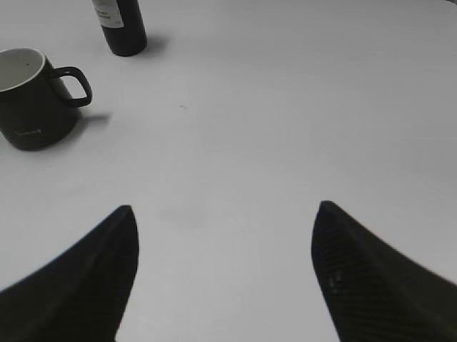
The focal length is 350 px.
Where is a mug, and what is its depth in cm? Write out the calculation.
Position in the image: (38, 110)
Edge pixels: (46, 57), (46, 146)
Size in pixels = 146 - 57 = 89 px
Actual size ≈ 10.3 cm
Distance = focal length * actual size / size in pixels = 350 * 10.3 / 89 = 40.5 cm
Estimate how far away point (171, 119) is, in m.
0.444
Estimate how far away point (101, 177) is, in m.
0.393
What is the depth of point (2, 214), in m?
0.369
